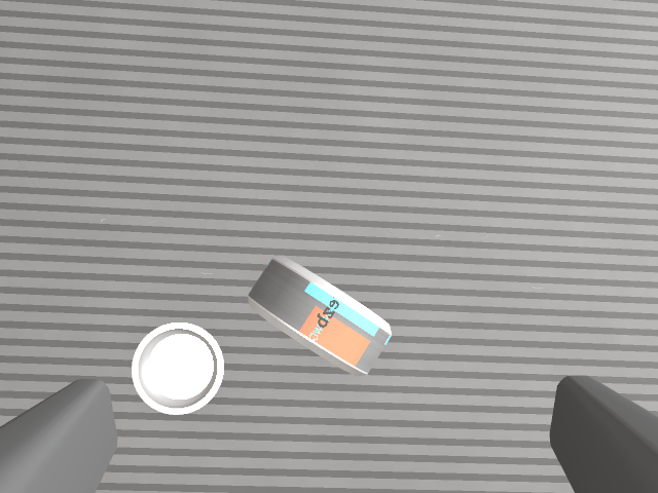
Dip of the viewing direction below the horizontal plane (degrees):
84
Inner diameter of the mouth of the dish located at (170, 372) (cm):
5.1
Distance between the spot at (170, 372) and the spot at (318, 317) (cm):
13.1
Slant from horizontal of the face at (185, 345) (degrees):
0
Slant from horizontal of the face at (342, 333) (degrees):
19
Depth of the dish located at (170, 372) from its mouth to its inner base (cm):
0.8
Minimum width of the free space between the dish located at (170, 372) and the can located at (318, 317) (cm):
3.7
